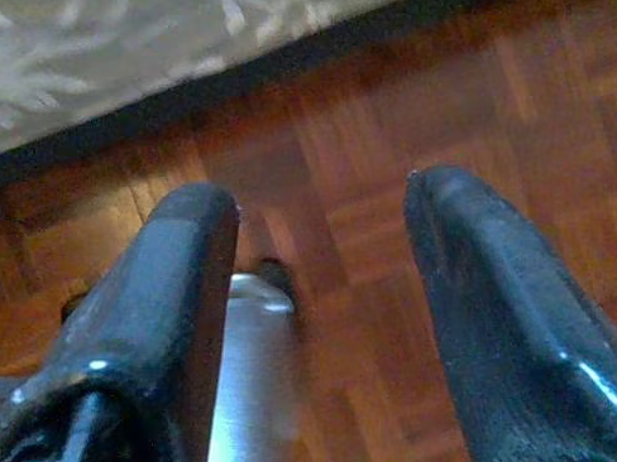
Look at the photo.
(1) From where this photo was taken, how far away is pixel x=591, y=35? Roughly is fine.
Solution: Approximately 27 inches.
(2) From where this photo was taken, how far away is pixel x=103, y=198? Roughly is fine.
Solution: Approximately 27 inches.
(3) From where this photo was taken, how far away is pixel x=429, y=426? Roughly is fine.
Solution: Approximately 28 inches.
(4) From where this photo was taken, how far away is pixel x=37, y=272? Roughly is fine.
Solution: Approximately 27 inches.
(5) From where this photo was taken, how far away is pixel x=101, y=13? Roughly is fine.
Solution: Approximately 14 inches.
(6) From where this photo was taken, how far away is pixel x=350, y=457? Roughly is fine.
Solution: Approximately 28 inches.
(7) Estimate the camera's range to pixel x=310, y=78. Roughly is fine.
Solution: 26 inches from the camera.
